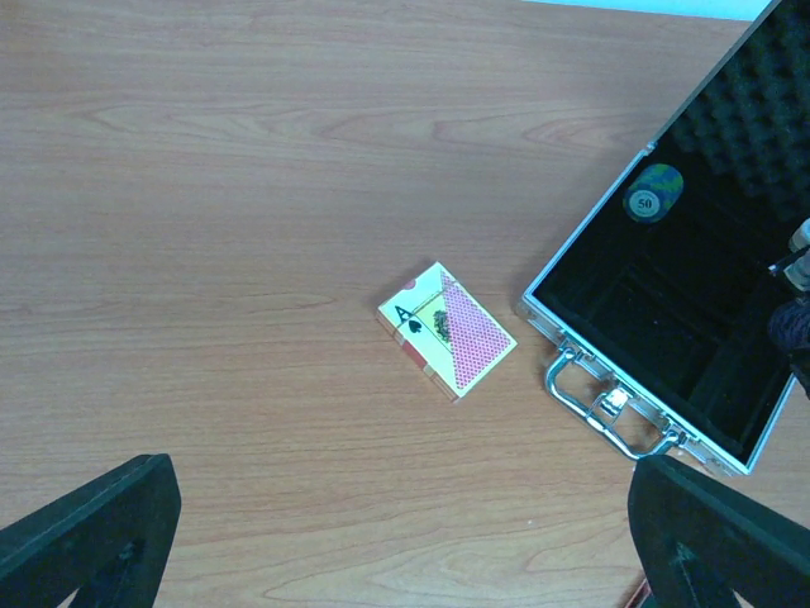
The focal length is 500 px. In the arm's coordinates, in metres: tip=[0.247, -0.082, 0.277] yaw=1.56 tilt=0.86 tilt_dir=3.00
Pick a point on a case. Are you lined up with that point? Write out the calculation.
Case: at (660, 304)
Spot straight below the gripper: (347, 512)
Gap right in the picture ≈ 0.257 m
Gap up in the picture ≈ 0.163 m
Picture right, in the arm's axes = (cos(yaw), sin(yaw)) = (cos(1.56), sin(1.56)) = (0.011, 1.000)
Picture up, in the arm's axes = (-sin(yaw), cos(yaw)) = (-1.000, 0.011)
Move = gap right × picture right + gap up × picture up = 0.257 × (0.011, 1.000) + 0.163 × (-1.000, 0.011) = (-0.160, 0.259) m
Goal = tip + move = (0.247, -0.082) + (-0.160, 0.259) = (0.087, 0.177) m
Length of the move = √((-0.160)² + 0.259²) = 0.304 m
Lined up (within 0.02 m)? 0.304 ≥ 0.02, so no
